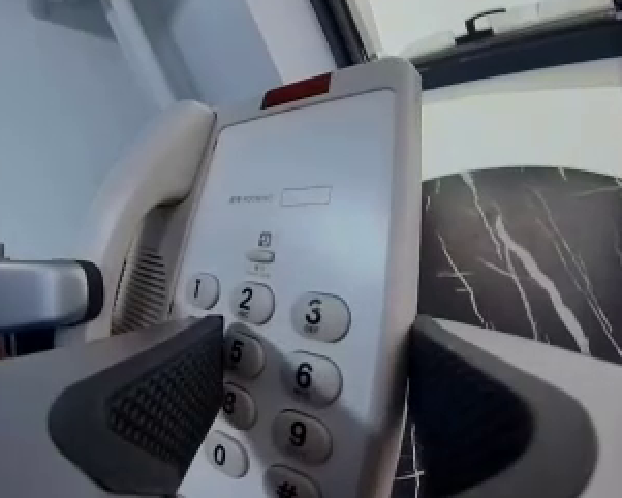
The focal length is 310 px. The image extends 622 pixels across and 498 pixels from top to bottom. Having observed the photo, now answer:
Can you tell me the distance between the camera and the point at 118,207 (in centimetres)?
11.3

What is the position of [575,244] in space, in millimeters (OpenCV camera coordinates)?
(358, 12, 354)

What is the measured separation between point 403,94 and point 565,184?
1.764ft

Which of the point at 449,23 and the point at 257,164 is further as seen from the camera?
the point at 449,23

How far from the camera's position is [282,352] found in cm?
9.9

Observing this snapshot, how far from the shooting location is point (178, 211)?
12.5 centimetres

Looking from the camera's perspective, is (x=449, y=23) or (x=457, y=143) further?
(x=457, y=143)

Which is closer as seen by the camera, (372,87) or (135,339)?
(135,339)

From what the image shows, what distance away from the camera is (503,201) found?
49.8 cm

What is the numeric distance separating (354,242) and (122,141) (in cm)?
183.5

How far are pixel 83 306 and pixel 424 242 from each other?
0.50 meters

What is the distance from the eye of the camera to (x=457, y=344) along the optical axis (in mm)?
73

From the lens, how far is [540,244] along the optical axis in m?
0.39

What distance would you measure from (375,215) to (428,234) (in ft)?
1.57

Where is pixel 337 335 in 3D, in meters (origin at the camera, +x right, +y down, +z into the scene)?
(0.008, 0.025, 0.090)

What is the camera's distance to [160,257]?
12.7cm

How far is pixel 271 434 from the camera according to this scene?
96 mm
